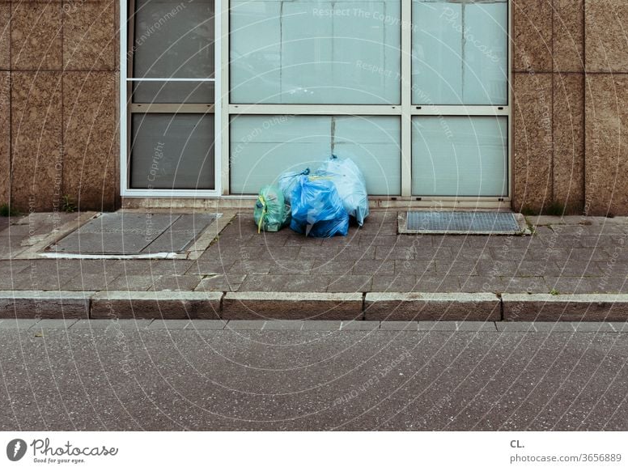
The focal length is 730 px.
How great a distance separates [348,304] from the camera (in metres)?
5.82

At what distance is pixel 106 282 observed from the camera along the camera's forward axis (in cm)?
643

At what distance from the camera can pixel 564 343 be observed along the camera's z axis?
502 centimetres

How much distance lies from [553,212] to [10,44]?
23.0ft

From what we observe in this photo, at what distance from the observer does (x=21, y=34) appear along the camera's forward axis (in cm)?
911

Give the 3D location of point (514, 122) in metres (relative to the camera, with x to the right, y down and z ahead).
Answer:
(2.43, -1.37, 8.91)

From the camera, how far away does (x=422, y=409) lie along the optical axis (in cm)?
381

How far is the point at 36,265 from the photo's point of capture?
698cm

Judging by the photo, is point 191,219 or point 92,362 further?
point 191,219

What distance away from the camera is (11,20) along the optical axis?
9.11m

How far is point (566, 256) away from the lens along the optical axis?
702 centimetres

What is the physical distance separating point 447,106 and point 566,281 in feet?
11.8

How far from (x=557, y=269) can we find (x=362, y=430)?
3.66m

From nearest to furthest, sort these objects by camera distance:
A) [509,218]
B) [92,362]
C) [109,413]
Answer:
1. [109,413]
2. [92,362]
3. [509,218]

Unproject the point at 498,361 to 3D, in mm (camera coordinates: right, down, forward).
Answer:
(1157, 791, 4609)

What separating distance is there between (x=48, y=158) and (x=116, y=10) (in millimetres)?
2016

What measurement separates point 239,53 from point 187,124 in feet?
3.65

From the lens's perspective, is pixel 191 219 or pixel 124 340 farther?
pixel 191 219

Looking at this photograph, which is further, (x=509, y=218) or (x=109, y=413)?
(x=509, y=218)

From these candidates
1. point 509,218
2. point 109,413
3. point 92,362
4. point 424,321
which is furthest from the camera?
point 509,218

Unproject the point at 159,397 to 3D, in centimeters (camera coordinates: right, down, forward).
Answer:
(-84, 89, 401)

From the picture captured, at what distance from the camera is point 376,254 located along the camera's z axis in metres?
7.21

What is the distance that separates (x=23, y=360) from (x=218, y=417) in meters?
1.69
